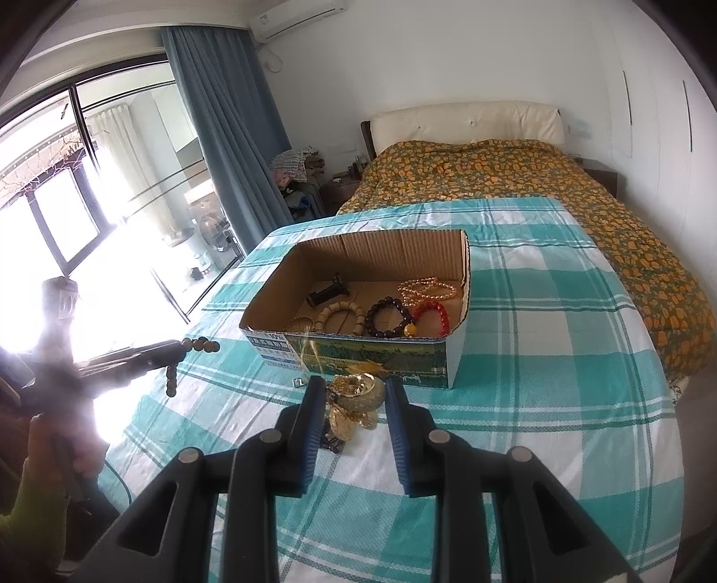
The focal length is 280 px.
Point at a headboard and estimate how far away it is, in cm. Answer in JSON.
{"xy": [469, 122], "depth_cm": 165.5}
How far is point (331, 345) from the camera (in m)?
0.30
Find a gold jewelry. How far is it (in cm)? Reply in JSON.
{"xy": [414, 290], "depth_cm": 42.8}
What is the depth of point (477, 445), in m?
0.23
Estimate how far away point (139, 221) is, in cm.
221.9
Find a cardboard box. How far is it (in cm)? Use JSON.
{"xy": [372, 262], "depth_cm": 45.2}
